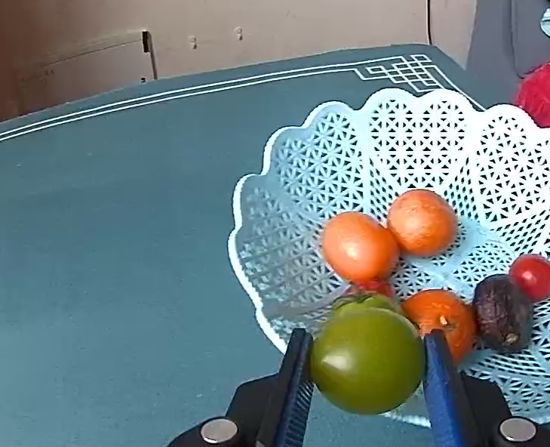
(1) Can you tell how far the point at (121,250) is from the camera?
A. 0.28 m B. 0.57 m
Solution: A.
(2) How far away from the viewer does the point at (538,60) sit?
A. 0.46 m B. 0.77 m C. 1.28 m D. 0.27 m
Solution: C.
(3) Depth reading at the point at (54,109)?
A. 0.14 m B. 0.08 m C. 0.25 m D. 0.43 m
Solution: D.
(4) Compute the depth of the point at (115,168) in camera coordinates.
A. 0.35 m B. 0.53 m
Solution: A.
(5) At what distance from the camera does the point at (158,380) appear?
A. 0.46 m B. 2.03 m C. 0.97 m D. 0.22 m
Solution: D.
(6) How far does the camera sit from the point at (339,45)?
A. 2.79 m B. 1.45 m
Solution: B.
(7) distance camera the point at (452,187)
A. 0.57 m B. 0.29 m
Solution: B.
